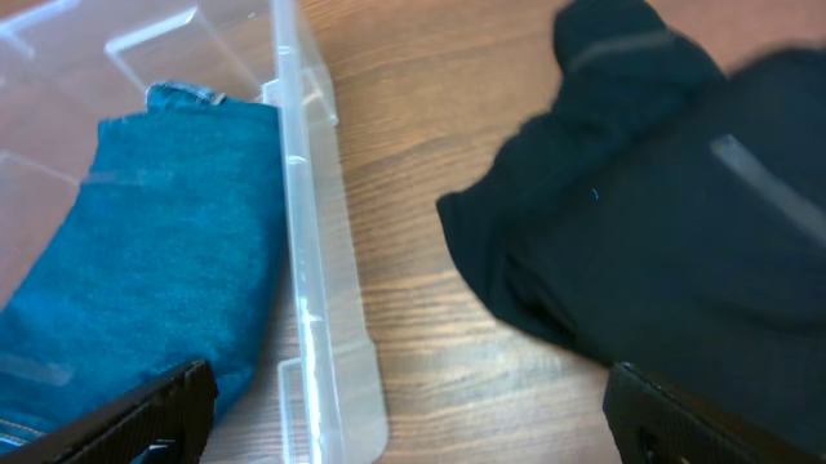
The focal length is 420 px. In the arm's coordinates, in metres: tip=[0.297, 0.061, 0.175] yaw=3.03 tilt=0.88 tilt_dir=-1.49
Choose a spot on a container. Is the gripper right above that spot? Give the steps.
Container: pixel (87, 49)
Where the gripper would land: (478, 407)
Error right in the image ≈ -0.302 m
Error up in the image ≈ 0.276 m
Image right, in the arm's axes = (cos(yaw), sin(yaw)) = (cos(3.03), sin(3.03)) = (-0.994, 0.111)
Image up, in the arm's axes = (-sin(yaw), cos(yaw)) = (-0.111, -0.994)
Move = error right × image right + error up × image up = -0.302 × (-0.994, 0.111) + 0.276 × (-0.111, -0.994) = (0.270, -0.308) m
Target = tip + move = (0.297, 0.061) + (0.270, -0.308) = (0.567, -0.247) m
Distance to move = √(0.270² + (-0.308)²) = 0.410 m
Lined up (within 0.02 m)? 0.410 ≥ 0.02, so no
